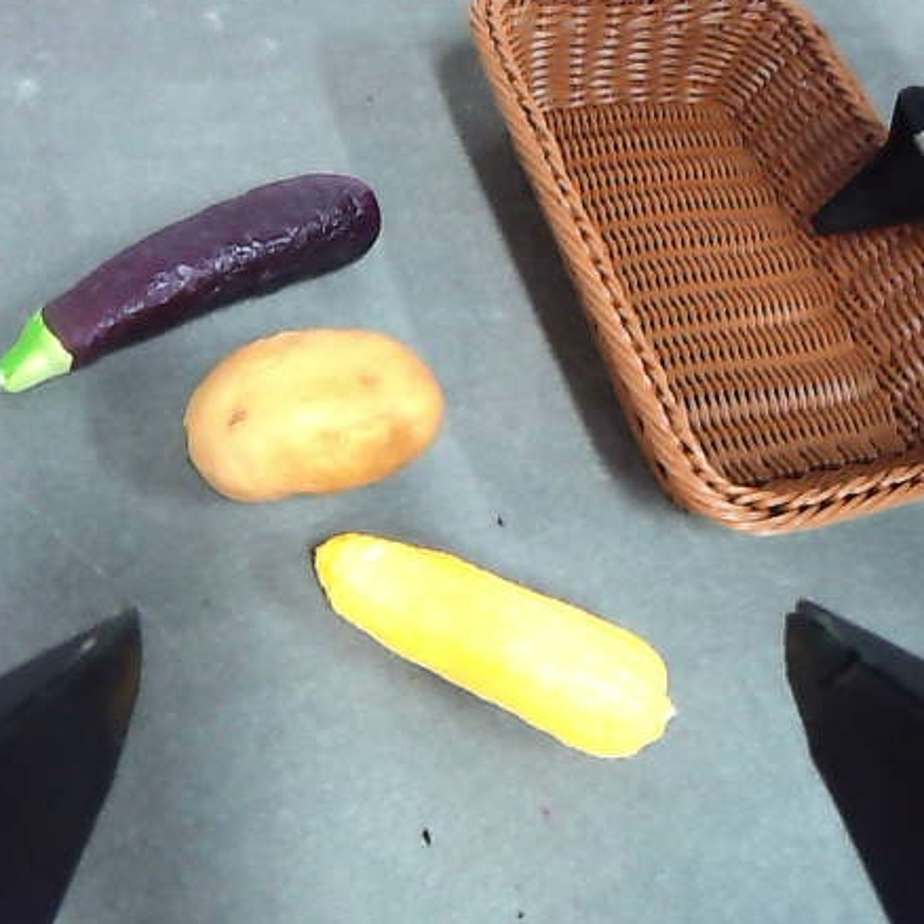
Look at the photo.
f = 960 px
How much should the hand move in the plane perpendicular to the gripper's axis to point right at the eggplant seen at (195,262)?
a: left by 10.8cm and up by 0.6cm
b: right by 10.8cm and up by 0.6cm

a: left by 10.8cm and up by 0.6cm

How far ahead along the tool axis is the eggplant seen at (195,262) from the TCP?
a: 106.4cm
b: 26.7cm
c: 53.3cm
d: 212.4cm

b: 26.7cm

